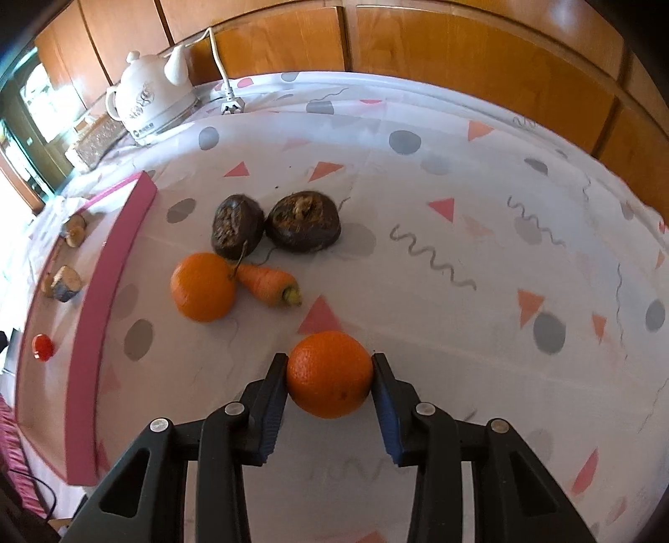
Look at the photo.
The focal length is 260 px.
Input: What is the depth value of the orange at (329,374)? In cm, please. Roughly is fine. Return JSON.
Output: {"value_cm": 10}
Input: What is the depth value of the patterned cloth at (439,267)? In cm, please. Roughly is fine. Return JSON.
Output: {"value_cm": 15}
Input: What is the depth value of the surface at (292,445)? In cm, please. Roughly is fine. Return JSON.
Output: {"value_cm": 11}
